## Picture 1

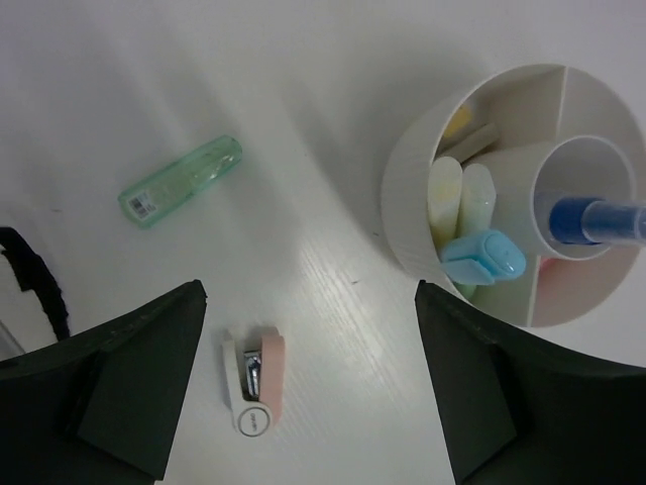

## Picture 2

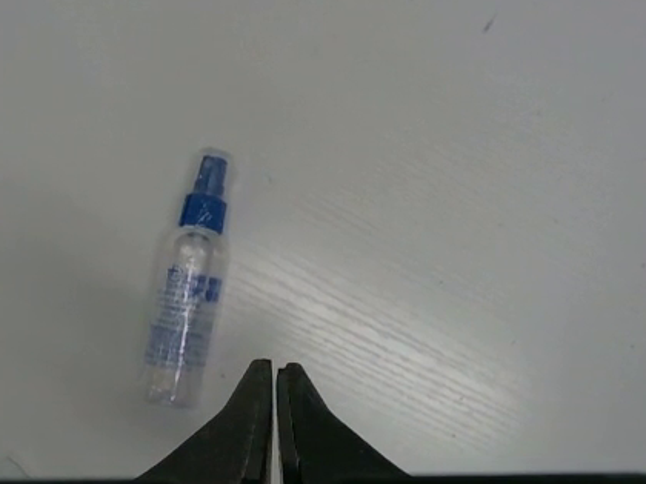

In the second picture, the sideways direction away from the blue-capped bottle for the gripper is right.
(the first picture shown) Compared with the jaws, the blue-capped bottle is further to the right in the image.
